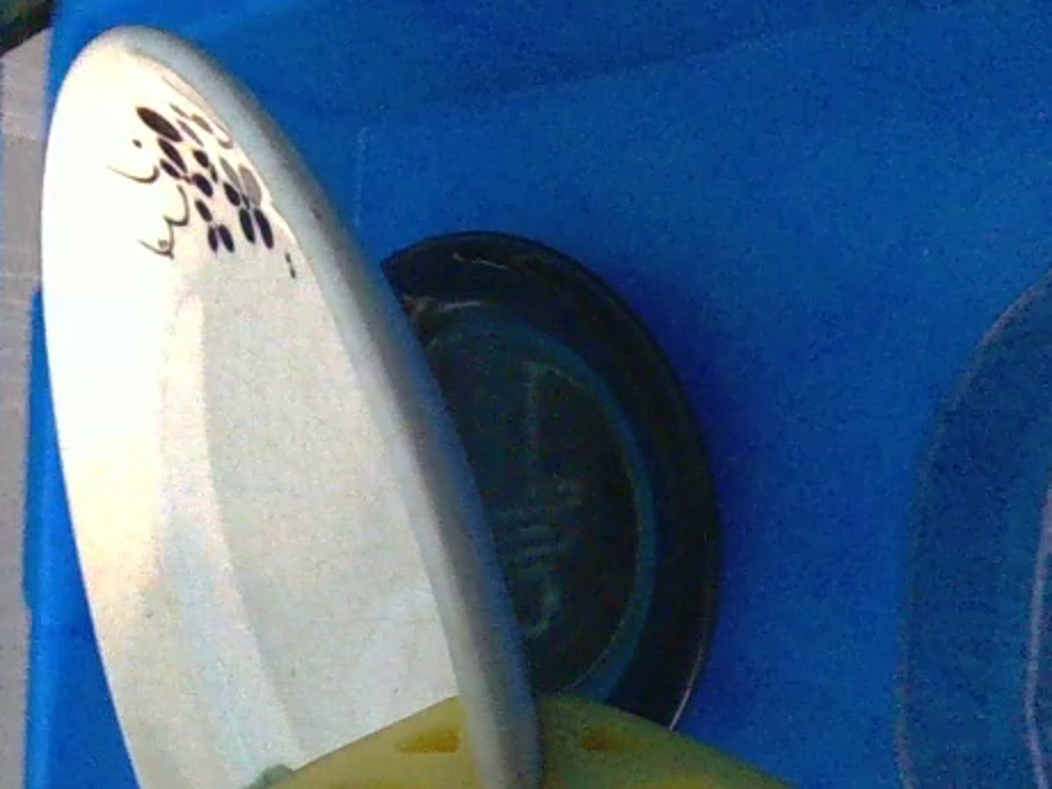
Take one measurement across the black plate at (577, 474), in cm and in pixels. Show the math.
Real size ≈ 11.7 cm
Opposite edges: (502, 235), (674, 720)
Size in the image = √((674 - 502)² + (720 - 235)²) = 515 px
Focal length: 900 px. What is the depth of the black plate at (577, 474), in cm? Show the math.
Distance = focal length · real size / size in the image = 900 · 11.7 / 515 = 20.4 cm
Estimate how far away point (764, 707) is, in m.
0.193
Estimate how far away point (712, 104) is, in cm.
19.9
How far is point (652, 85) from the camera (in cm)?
20.9
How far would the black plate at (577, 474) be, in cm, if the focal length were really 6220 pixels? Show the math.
Distance = focal length · real size / size in the image = 6220 · 11.7 / 515 = 141.3 cm
